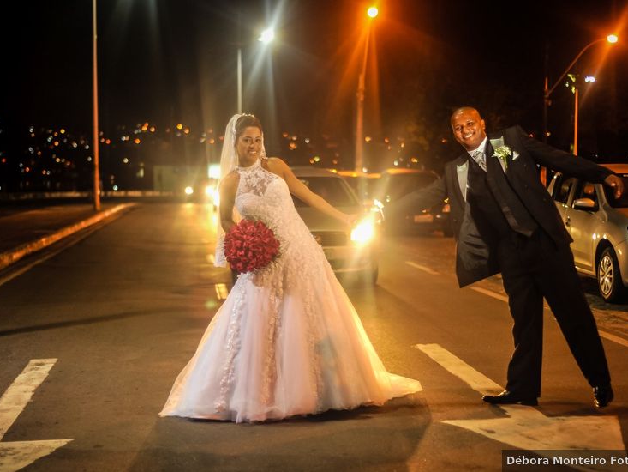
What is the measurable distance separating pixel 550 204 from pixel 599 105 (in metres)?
30.9

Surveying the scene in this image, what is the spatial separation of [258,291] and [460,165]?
163 centimetres

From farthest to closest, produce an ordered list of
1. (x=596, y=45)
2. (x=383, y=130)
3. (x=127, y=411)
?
(x=383, y=130), (x=596, y=45), (x=127, y=411)

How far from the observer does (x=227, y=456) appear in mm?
5383

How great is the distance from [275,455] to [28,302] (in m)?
8.10

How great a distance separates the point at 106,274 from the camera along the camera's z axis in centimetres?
1616

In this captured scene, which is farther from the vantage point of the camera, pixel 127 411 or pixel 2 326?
pixel 2 326

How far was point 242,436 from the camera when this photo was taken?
19.1ft

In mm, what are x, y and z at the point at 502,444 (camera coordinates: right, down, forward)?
(1092, 1205, 5588)

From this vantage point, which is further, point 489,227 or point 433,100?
point 433,100

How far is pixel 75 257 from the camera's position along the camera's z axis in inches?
770

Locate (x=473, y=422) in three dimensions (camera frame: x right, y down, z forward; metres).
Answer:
(1.01, 1.18, 6.10)

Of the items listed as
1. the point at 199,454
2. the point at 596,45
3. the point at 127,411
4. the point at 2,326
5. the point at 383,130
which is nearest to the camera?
the point at 199,454

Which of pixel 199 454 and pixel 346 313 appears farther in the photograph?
pixel 346 313

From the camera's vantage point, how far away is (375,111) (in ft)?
147

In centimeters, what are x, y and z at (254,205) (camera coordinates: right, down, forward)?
(-42, -22, 680)

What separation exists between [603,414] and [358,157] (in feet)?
101

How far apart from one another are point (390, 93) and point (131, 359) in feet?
119

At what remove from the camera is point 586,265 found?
13141 mm

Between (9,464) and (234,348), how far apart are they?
167 cm

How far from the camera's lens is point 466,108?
261 inches

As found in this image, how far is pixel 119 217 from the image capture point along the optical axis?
127 ft

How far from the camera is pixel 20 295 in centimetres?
1342
